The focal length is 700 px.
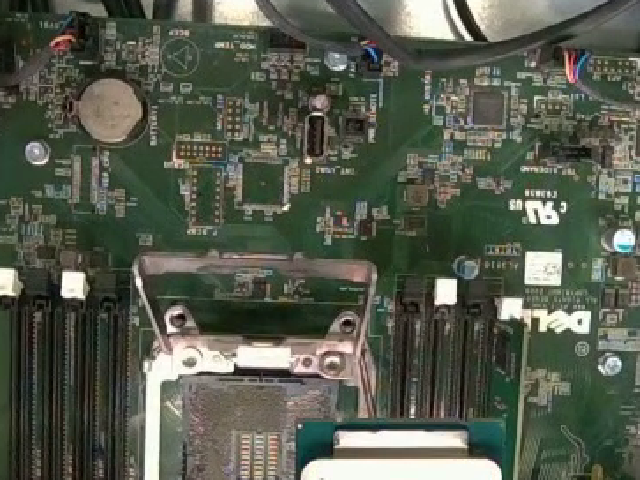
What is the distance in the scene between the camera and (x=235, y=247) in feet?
0.776

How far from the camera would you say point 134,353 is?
236mm

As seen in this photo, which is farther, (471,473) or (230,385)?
(230,385)

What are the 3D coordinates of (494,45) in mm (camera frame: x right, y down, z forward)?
(57, -64, 226)

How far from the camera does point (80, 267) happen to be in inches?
9.19

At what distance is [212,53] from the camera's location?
0.764ft

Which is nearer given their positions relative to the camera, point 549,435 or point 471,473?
point 471,473

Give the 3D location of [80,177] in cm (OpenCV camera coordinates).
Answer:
(-7.8, -2.0, 23.3)

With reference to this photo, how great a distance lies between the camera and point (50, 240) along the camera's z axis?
23.5 cm

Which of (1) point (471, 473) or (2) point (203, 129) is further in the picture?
(2) point (203, 129)

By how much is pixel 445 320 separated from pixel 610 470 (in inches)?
3.15

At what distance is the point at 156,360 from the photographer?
23.5 cm

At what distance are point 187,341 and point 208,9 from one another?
0.377ft

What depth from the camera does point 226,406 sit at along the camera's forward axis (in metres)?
0.236

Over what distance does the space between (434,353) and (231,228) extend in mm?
80

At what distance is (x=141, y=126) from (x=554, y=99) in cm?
13.9

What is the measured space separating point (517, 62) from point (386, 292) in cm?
9.0

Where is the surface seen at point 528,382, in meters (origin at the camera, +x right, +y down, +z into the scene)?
(0.073, 0.050, 0.242)

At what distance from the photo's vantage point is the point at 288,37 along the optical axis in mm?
229

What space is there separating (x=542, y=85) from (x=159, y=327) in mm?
149

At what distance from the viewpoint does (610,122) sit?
0.238 metres
